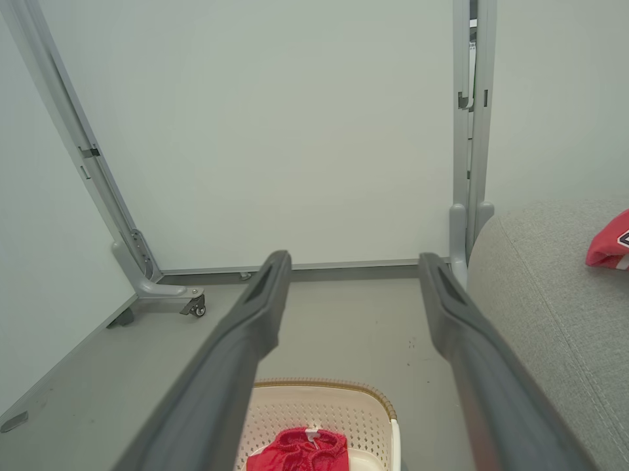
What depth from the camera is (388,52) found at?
0.671 metres

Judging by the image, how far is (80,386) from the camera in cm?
82.5

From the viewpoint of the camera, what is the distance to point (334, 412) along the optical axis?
51.2 cm

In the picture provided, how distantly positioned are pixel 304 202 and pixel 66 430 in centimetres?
74.2

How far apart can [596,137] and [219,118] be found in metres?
0.878

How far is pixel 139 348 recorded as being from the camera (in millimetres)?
907

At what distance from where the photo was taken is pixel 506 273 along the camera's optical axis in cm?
40.5

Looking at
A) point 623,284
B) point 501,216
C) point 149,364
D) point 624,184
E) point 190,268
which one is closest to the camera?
point 623,284

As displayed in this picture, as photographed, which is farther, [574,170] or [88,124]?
[88,124]

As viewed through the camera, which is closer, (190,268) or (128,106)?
(128,106)

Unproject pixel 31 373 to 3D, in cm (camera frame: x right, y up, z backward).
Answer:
(-61.3, -29.9, -72.1)

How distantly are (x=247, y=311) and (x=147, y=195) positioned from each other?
102.4cm

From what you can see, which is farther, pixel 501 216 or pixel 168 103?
pixel 168 103

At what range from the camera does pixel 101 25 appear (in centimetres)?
77.7

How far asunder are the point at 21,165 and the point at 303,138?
24.36 inches

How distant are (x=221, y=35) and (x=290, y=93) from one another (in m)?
0.195

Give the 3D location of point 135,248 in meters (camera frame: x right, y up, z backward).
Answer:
(-0.556, -0.043, -1.049)

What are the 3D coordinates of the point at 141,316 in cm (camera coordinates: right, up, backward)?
(-53.9, -25.5, -104.3)

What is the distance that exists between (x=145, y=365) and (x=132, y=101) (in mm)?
677

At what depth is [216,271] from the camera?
1.066 meters

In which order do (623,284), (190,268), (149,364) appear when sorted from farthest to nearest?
(190,268), (149,364), (623,284)

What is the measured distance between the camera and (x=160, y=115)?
2.802ft

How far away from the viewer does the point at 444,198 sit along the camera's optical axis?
78.7 cm
